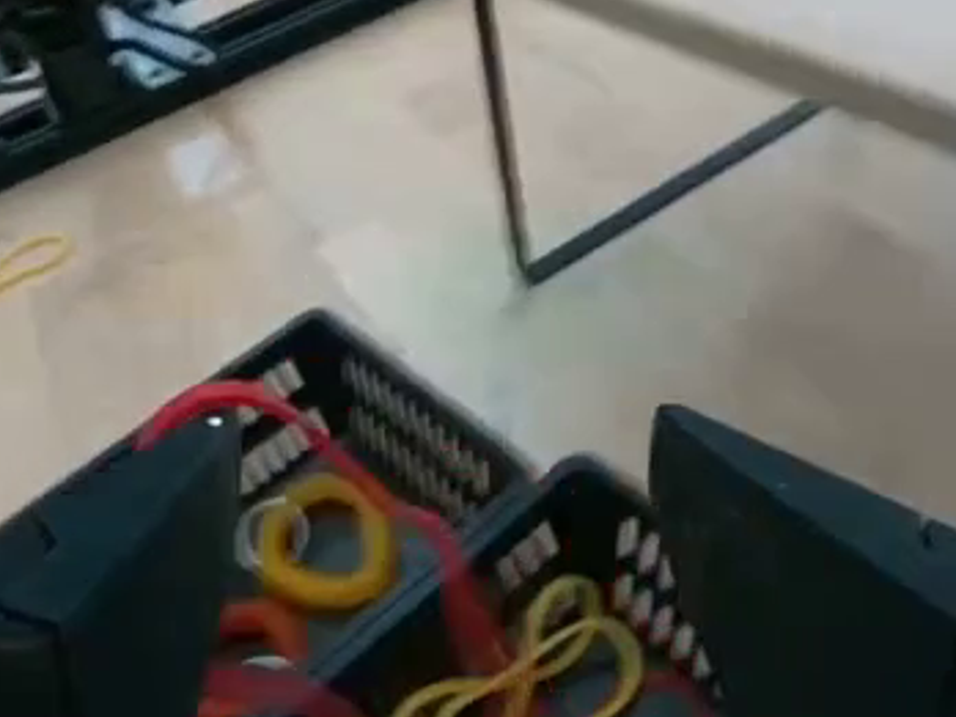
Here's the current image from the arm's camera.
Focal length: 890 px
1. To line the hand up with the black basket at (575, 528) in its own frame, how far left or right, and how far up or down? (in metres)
right by 0.050m, down by 0.093m
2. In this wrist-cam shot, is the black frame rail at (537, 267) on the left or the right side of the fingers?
right
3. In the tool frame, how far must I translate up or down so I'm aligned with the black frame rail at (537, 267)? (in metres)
down by 0.071m
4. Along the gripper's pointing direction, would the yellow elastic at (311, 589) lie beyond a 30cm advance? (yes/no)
no
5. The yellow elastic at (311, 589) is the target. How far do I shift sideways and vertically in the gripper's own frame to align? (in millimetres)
left by 25mm, down by 134mm
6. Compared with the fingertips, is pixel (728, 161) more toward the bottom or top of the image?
top
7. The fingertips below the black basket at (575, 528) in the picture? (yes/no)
no
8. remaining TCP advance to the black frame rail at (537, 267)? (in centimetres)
approx. 27.0cm
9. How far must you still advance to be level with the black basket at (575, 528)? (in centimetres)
approx. 11.2cm
